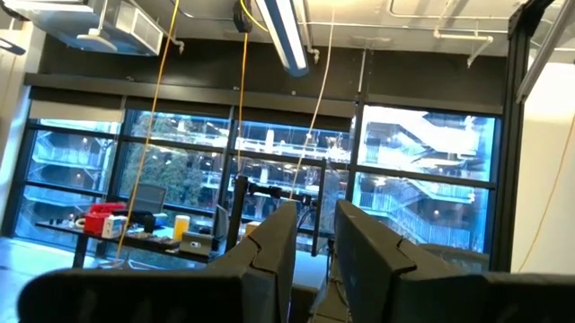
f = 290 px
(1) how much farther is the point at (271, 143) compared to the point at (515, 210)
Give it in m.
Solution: 2.98
